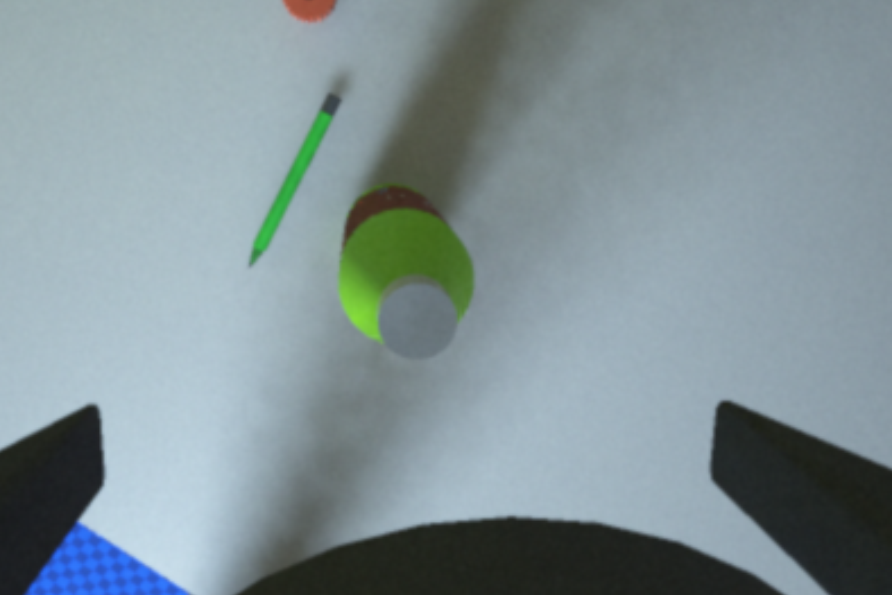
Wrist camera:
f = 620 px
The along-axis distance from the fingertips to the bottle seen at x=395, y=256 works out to 0.150 meters.
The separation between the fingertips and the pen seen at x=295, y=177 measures 0.297 meters.
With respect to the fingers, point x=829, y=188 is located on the right.
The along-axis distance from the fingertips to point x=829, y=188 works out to 0.300 meters.
